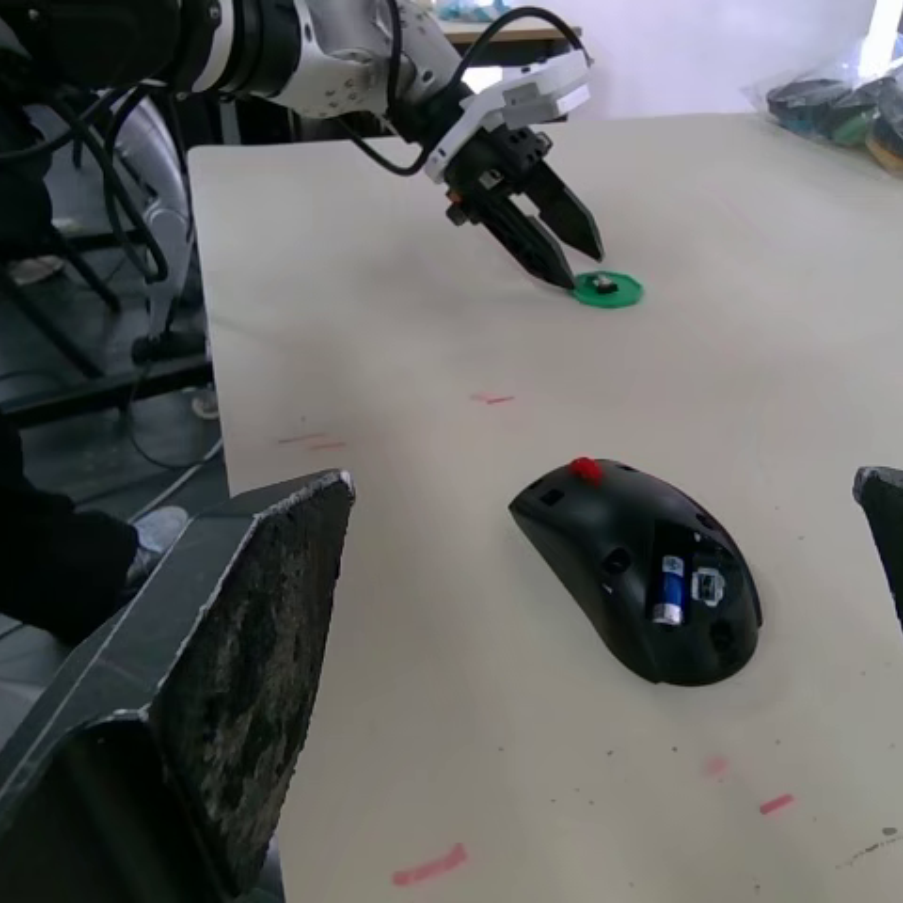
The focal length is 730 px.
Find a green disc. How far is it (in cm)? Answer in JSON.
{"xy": [595, 292], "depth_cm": 46.3}
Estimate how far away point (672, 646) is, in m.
0.239
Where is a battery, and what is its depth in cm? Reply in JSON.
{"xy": [670, 610], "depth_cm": 24.2}
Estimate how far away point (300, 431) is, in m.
0.351
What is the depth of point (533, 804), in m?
0.207
